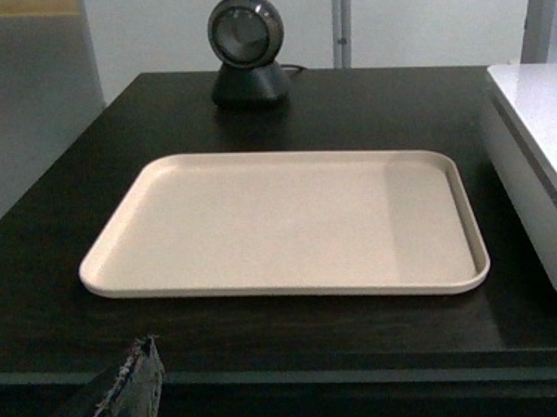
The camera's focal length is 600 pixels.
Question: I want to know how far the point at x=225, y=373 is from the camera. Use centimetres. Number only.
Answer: 39.4

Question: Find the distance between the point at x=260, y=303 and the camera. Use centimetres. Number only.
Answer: 42.6

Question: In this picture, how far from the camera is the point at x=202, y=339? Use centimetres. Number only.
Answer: 40.0

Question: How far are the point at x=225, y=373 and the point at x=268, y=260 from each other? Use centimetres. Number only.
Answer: 10.3

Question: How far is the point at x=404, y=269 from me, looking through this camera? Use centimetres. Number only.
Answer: 43.7

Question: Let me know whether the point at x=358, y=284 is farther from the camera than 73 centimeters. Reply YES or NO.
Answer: NO

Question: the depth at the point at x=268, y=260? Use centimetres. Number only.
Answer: 46.6

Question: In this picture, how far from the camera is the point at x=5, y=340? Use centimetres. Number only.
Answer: 41.8

